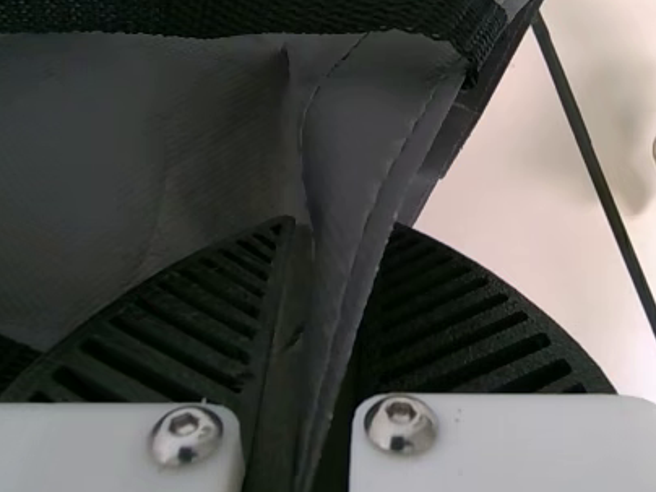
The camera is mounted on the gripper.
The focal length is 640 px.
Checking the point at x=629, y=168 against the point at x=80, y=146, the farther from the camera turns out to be the point at x=629, y=168.
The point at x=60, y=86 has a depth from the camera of 11.2 inches.
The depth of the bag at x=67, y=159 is 10.9 inches.
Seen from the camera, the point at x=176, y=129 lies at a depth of 11.9 inches.
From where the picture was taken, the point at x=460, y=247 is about 18.2 inches away.
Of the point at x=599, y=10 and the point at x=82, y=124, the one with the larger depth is the point at x=599, y=10.
